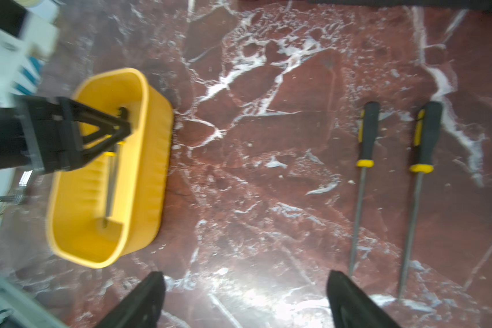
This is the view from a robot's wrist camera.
In the pointing direction, the distance still to close between the jaws and the yellow storage box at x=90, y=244 is 15.0 cm.
The TCP must translate sideways to align with the yellow storage box, by 23.3 cm left.
